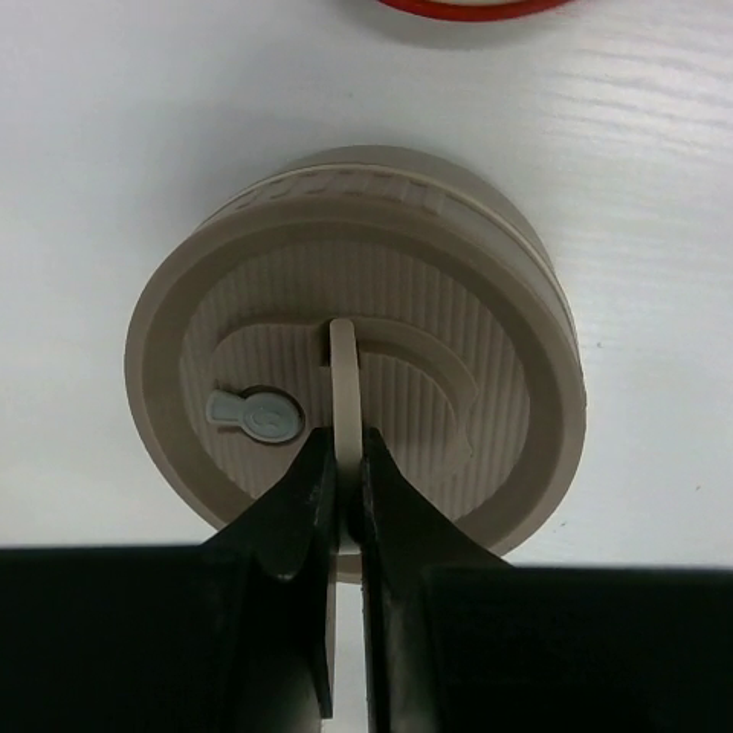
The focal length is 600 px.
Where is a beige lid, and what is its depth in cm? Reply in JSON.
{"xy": [388, 240], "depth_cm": 12.0}
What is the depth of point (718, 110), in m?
0.148
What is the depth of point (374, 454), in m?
0.123
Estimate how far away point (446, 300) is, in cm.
12.7
